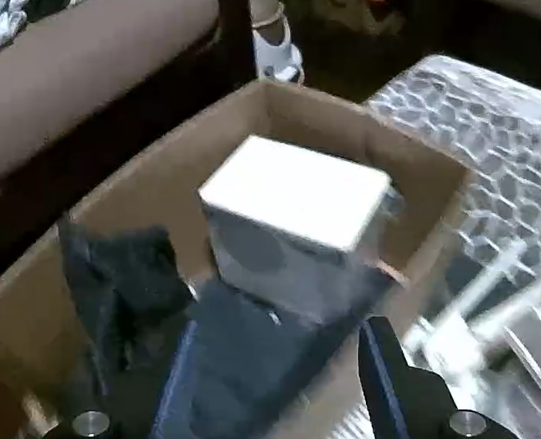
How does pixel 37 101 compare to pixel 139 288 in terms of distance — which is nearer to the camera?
pixel 139 288

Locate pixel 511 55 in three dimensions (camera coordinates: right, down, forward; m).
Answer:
(0.614, -0.416, 1.104)

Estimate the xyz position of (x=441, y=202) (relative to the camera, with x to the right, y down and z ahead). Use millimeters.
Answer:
(121, -12, 337)

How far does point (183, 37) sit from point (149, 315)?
0.680 meters

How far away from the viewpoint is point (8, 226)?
76.1 centimetres

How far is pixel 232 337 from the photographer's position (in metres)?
0.376

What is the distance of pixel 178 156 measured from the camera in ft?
1.162

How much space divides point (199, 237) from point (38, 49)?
1.768 feet

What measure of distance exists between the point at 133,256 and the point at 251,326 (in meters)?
0.112

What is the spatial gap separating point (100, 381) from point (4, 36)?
0.695 meters

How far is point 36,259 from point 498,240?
0.404m

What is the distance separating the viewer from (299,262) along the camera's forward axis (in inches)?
13.57

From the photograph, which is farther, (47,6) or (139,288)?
(47,6)

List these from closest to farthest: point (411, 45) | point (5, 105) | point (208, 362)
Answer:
point (208, 362)
point (5, 105)
point (411, 45)

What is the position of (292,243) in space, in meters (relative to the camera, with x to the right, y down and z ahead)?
(0.015, 0.016, 0.334)

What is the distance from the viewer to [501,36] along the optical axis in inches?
42.95

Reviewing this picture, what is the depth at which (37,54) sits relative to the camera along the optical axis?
2.351 feet

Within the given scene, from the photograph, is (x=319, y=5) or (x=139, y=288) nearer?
(x=139, y=288)

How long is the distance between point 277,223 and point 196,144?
8.9cm

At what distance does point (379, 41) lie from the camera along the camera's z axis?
145.5 cm

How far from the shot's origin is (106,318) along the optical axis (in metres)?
0.302

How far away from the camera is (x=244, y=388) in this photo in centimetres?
35.0

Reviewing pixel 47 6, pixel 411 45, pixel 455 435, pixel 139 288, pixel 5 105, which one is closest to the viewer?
pixel 455 435
